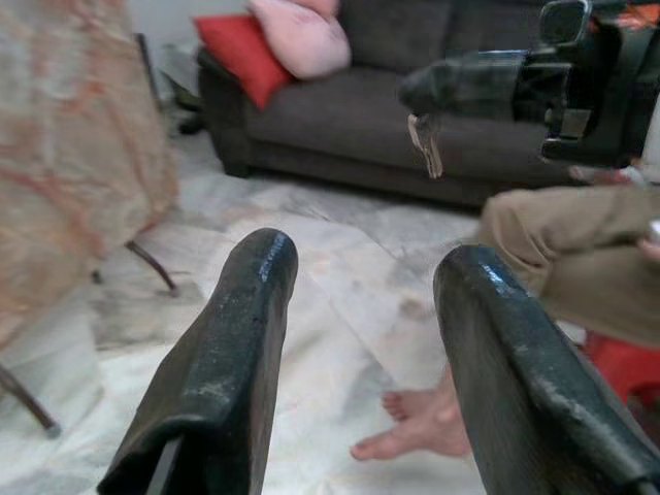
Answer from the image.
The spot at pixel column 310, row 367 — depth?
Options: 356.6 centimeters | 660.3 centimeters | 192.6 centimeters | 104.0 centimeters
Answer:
104.0 centimeters
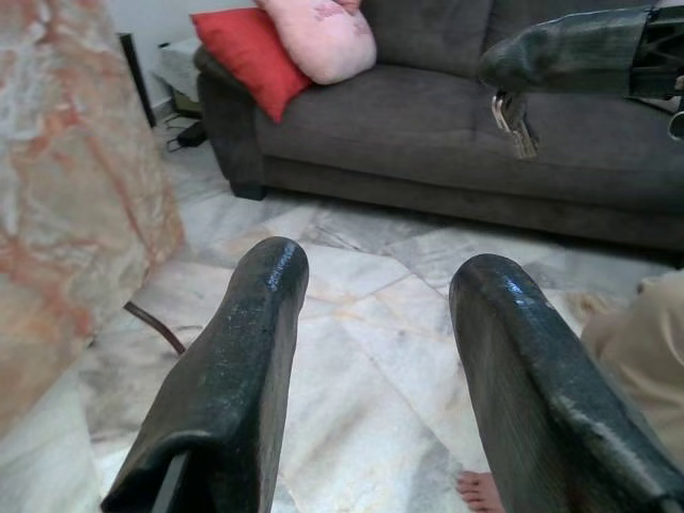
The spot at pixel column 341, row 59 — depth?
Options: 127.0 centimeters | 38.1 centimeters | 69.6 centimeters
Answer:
127.0 centimeters
